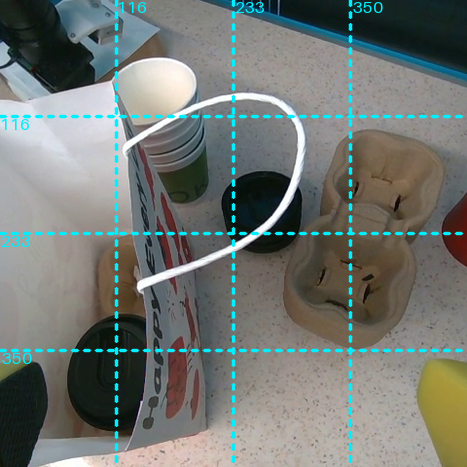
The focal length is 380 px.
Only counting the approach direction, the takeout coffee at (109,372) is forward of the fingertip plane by 0.149 m.
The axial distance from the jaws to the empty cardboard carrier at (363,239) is 0.248 m.
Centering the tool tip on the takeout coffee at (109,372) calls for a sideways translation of 0.090 m left.
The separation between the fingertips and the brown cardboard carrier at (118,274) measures 0.355 m.
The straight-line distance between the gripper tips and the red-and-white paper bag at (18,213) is 0.274 m.
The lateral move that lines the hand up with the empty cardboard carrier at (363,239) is 0.127 m right.
